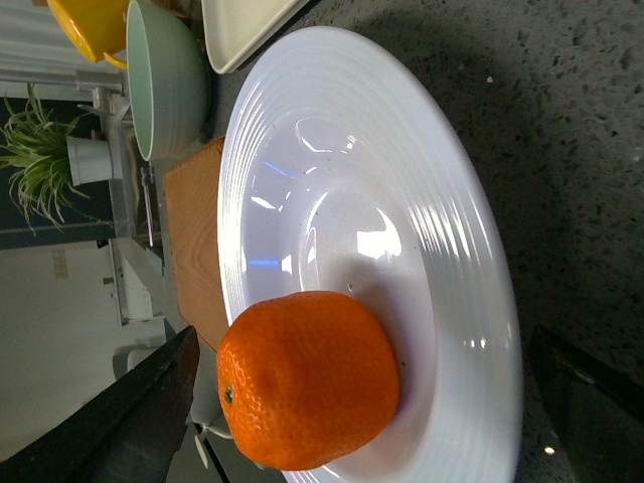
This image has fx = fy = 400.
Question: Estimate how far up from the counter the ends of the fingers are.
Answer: I'd estimate 57 millimeters.

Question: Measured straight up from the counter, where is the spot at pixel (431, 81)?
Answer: It's 0 millimeters up.

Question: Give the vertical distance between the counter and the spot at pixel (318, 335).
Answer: It's 42 millimeters up.

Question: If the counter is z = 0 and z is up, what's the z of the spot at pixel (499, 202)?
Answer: Its height is 0 millimeters.

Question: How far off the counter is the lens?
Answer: The camera is at 112 millimeters.

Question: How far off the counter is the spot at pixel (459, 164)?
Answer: Its height is 34 millimeters.

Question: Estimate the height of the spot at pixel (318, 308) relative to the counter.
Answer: Its height is 36 millimeters.

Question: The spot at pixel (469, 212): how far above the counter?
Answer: It's 33 millimeters up.

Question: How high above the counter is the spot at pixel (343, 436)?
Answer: Its height is 41 millimeters.

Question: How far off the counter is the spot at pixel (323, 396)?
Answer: Its height is 48 millimeters.

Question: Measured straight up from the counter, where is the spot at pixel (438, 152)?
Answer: Its height is 34 millimeters.

